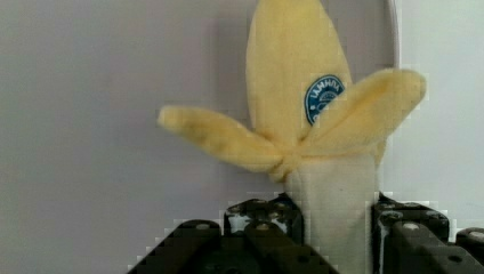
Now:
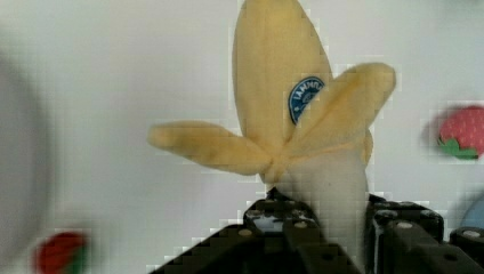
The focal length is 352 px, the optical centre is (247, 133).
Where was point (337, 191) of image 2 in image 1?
moved
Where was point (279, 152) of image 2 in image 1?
moved
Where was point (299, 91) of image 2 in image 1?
moved
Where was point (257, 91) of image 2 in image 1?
moved
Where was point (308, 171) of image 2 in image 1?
moved
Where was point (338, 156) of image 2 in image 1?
moved
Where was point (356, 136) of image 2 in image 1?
moved
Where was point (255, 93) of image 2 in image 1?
moved
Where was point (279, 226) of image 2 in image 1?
on the gripper
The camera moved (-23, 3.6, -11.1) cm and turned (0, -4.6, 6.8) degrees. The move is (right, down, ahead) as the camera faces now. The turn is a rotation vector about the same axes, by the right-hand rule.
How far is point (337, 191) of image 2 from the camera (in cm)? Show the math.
Same point in image 1: it moved, so can't triangulate
Depth ≈ 14.3 cm
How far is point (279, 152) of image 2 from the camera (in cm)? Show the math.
Same point in image 1: it moved, so can't triangulate
Depth ≈ 16.7 cm
